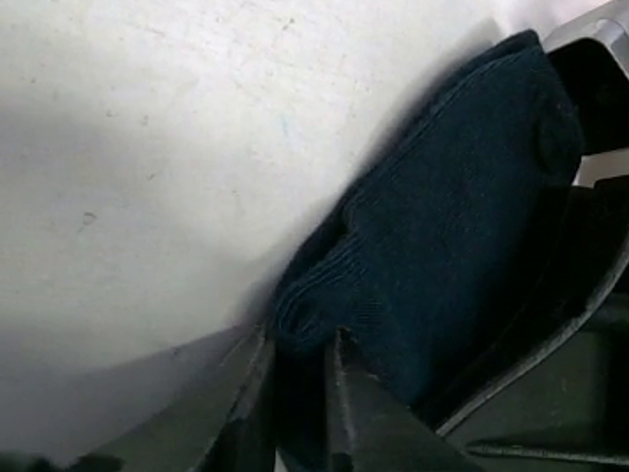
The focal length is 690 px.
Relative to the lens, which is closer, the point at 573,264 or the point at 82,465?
the point at 82,465

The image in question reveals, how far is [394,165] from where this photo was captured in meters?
0.18

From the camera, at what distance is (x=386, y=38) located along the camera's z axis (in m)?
0.17

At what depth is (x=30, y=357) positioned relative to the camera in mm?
110

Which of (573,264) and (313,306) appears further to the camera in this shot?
(573,264)

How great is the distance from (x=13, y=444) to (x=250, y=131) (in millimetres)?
72

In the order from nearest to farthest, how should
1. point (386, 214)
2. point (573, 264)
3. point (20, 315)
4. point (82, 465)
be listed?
point (82, 465)
point (20, 315)
point (386, 214)
point (573, 264)

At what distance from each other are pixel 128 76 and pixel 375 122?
0.246 feet

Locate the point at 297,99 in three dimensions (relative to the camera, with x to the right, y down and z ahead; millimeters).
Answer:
(-4, -30, 152)

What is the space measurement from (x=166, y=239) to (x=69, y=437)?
3.8 centimetres

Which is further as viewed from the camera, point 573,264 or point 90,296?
point 573,264

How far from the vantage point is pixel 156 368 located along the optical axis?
0.13m

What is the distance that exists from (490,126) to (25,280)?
0.14 m

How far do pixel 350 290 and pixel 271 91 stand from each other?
5.1cm

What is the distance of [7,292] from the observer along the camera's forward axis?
0.348 ft

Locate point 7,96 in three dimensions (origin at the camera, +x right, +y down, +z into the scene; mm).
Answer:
(-45, -20, 103)

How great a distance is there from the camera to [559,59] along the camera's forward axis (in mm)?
223

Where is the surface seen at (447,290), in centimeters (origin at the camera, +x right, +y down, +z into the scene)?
(3.8, 1.6, 19.4)

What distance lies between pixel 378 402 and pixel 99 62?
2.75 inches

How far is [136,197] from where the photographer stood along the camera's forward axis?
122 millimetres

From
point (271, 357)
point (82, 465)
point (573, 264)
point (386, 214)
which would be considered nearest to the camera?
point (82, 465)

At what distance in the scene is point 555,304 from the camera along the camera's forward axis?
189mm

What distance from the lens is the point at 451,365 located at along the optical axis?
19.6cm
